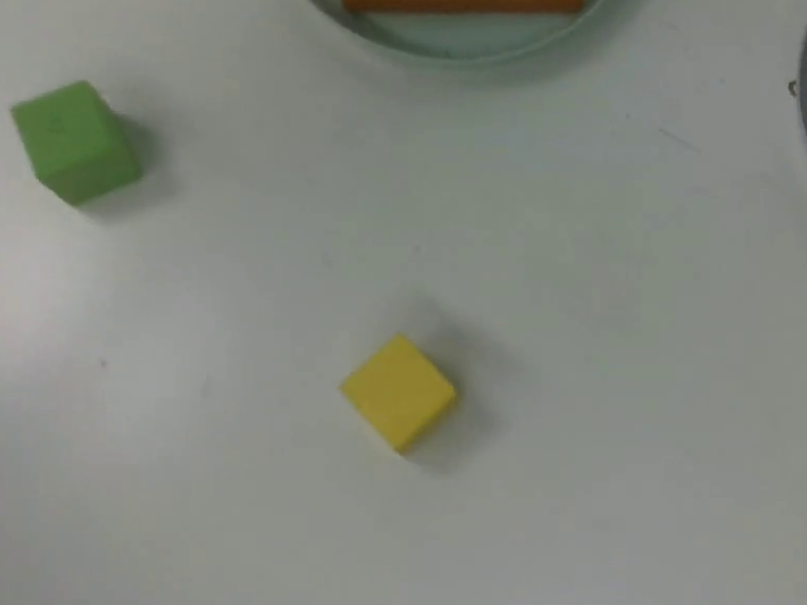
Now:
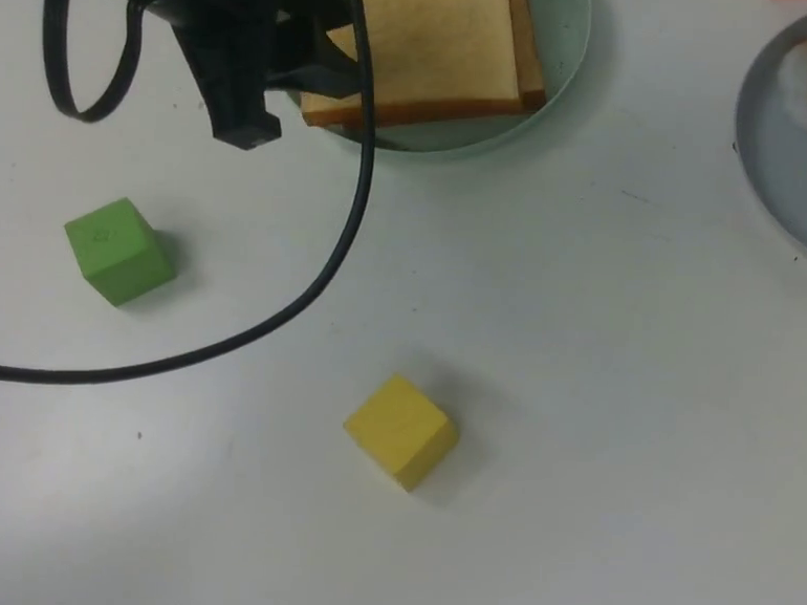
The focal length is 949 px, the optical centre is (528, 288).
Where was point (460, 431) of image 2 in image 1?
[462, 393]
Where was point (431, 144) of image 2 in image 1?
[447, 45]
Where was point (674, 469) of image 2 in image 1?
[687, 453]
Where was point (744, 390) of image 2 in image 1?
[770, 373]
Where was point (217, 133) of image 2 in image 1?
moved
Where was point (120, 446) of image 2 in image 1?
[77, 372]
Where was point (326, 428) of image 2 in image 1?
[313, 373]
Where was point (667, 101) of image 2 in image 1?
[721, 22]
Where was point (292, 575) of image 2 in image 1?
[271, 533]
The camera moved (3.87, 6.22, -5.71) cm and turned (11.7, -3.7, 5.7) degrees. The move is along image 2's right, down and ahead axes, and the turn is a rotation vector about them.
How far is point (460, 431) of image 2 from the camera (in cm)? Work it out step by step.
Match in image 1: (462, 393)
Lens distortion: small
Without the rotation = (462, 393) rotated by (-11.7, 3.7, -5.7) degrees = (543, 599)
Parallax in y = 599 − 431 = 168 px
Pixels from centre = 599 − 288 = 311 px
Depth = (focal length × move down − pixels from centre × move ahead) ÷ parallax = (949 × 6.22 − 311 × (-5.71)) ÷ 168 = (5902.78 − (-1775.81)) ÷ 168 = 7678.59 ÷ 168 = 45.7 cm
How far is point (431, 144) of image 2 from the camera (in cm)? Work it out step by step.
Match in image 1: (447, 45)
Lens distortion: small
Without the rotation = (447, 45) rotated by (-11.7, 3.7, -5.7) degrees = (497, 250)
Parallax in y = 250 − 144 = 106 px
Pixels from centre = 250 − 288 = -38 px
Depth = (focal length × move down − pixels from centre × move ahead) ÷ parallax = (949 × 6.22 − (-38) × (-5.71)) ÷ 106 = (5902.78 − 216.98) ÷ 106 = 5685.8 ÷ 106 = 53.6 cm
